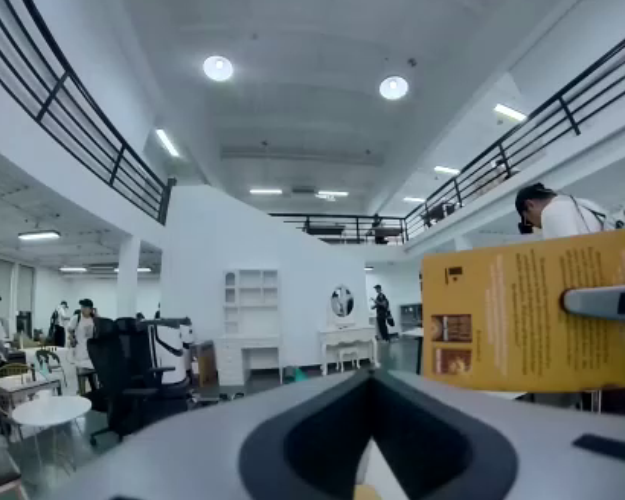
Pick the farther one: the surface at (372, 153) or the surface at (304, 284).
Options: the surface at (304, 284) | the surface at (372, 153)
the surface at (372, 153)
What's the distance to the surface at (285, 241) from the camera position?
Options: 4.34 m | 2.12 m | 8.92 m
4.34 m
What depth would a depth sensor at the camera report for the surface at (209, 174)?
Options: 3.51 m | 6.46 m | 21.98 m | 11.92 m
6.46 m
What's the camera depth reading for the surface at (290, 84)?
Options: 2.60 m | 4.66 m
4.66 m
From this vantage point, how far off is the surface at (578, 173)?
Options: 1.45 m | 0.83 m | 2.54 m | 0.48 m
1.45 m
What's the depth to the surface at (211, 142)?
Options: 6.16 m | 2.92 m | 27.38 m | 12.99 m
6.16 m
